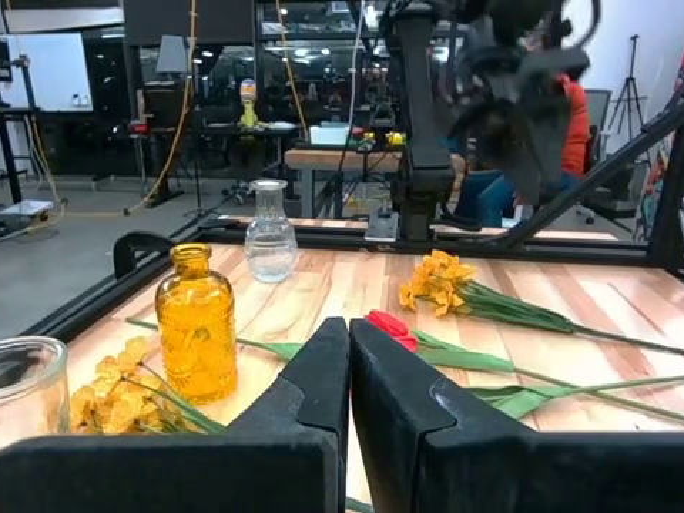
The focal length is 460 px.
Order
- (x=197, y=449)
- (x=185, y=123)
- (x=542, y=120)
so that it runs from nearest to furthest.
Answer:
1. (x=197, y=449)
2. (x=542, y=120)
3. (x=185, y=123)

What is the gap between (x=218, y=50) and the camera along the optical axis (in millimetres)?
4434

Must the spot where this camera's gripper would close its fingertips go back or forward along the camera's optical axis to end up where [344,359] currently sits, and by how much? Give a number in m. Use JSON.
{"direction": "back", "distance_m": 0.027}

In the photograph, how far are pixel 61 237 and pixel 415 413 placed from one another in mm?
4235

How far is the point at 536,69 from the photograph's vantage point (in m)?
0.423

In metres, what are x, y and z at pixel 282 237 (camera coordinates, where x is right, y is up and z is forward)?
(-0.083, 0.026, 0.637)

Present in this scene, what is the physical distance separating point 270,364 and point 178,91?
4.387m

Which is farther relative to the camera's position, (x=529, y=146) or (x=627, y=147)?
(x=627, y=147)

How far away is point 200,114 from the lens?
4490 mm

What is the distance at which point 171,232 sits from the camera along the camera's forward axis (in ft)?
11.795

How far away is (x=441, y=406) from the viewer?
0.216 ft

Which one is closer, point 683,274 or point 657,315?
point 657,315

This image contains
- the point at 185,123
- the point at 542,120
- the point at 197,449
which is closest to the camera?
the point at 197,449

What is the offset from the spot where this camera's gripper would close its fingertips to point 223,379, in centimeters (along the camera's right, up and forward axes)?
(-10.2, -8.4, 27.3)

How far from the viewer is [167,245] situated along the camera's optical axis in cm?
68.7

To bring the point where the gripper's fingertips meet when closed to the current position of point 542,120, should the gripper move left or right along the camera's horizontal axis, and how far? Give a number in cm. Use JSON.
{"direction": "right", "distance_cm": 18.4}

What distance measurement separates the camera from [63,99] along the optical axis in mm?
4971

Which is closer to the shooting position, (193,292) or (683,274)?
(193,292)

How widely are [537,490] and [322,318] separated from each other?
505 mm

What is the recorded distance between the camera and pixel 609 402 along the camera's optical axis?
1.322ft

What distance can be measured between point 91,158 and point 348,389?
613.0cm

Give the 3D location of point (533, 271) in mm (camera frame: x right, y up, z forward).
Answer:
(279, -22, 701)

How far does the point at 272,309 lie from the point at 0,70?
414.6 centimetres

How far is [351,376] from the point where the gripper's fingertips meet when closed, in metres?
0.022

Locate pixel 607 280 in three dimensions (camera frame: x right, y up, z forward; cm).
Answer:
(37.1, -3.3, 67.6)

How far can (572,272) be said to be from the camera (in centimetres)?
69.8

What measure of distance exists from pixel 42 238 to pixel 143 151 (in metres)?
1.812
